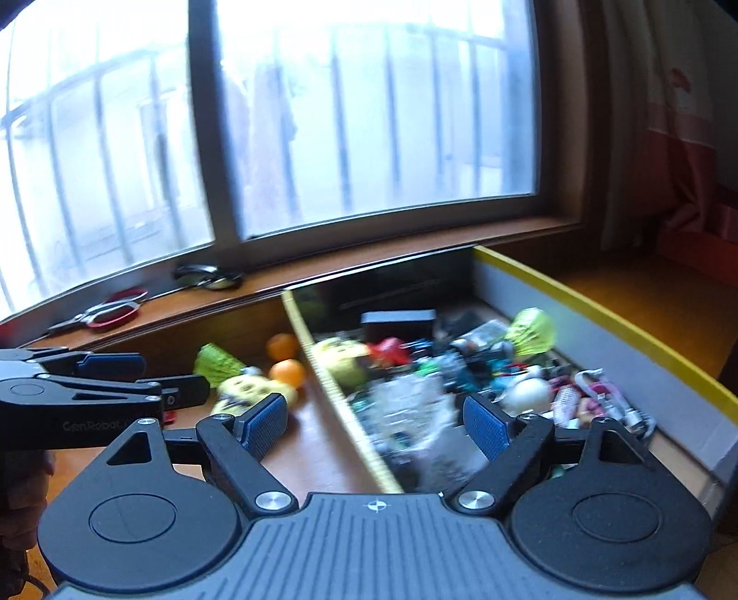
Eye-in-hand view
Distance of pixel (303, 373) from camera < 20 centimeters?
no

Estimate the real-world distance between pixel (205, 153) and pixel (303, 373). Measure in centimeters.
35.6 centimeters

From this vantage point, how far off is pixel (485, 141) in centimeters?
66.8 centimeters

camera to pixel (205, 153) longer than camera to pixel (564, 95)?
no

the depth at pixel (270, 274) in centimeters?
52.1 centimeters

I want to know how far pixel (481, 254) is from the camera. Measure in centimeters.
56.0 centimeters

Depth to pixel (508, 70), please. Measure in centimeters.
59.6 centimeters

